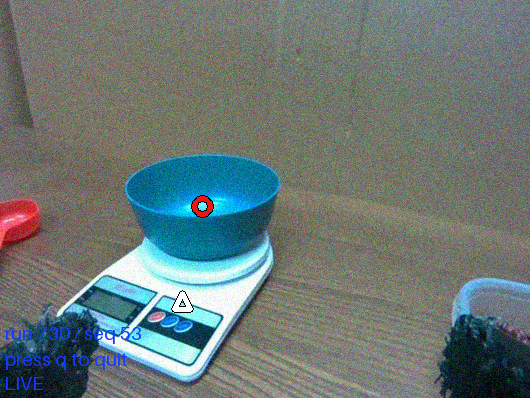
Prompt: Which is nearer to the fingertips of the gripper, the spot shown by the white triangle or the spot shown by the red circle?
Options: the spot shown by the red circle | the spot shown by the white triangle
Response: the spot shown by the white triangle

